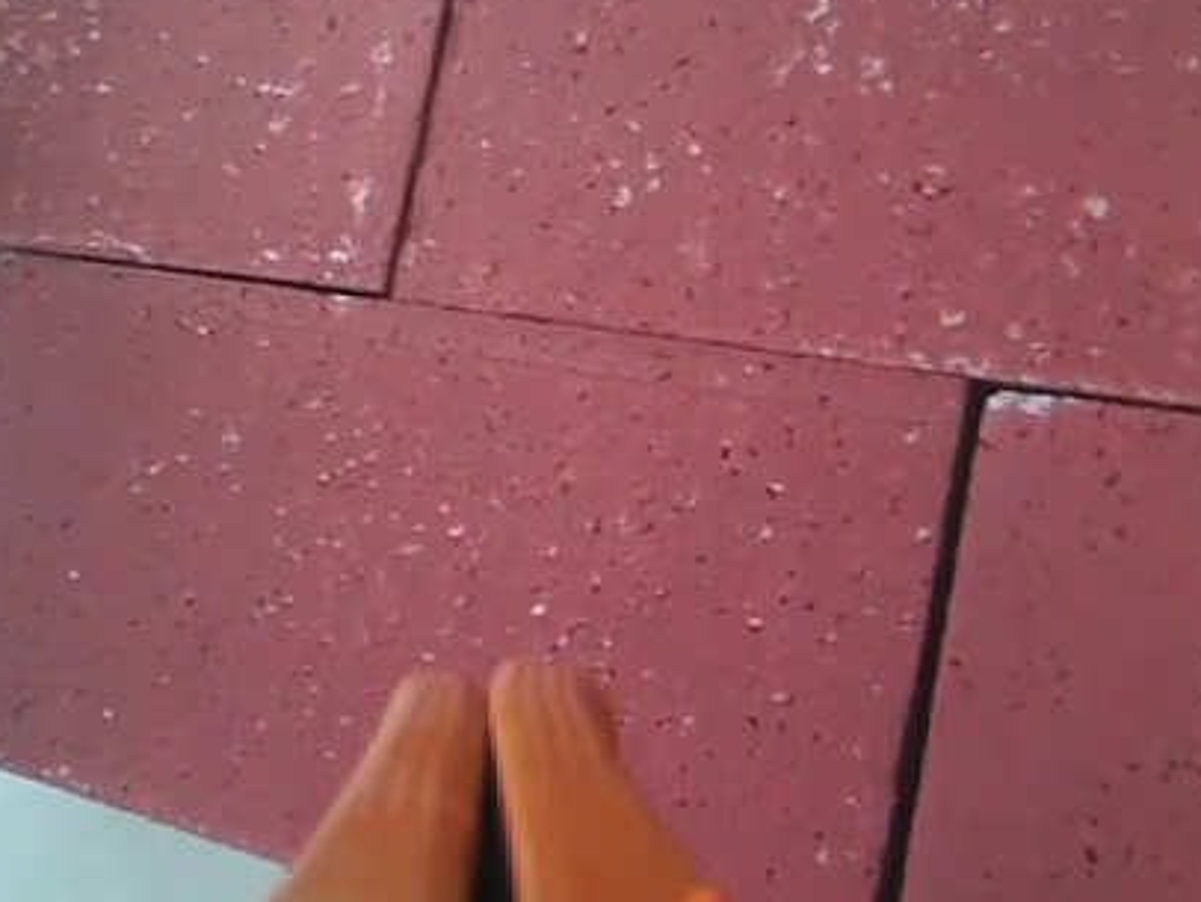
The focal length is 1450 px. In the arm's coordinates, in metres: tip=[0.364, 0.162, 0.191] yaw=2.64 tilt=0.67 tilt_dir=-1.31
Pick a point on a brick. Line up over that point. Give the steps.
Brick: at (122, 31)
Where the gripper would land: (912, 668)
Error right in the image ≈ -0.193 m
Error up in the image ≈ 0.148 m
Image right, in the arm's axes = (cos(yaw), sin(yaw)) = (cos(2.64), sin(2.64)) = (-0.877, 0.481)
Image up, in the arm's axes = (-sin(yaw), cos(yaw)) = (-0.481, -0.877)
Move = error right × image right + error up × image up = -0.193 × (-0.877, 0.481) + 0.148 × (-0.481, -0.877) = (0.098, -0.223) m
Goal = tip + move = (0.364, 0.162) + (0.098, -0.223) = (0.462, -0.061) m
Length of the move = √(0.098² + (-0.223)²) = 0.244 m
Lined up before moving (within 0.02 m)? 0.244 ≥ 0.02, so no
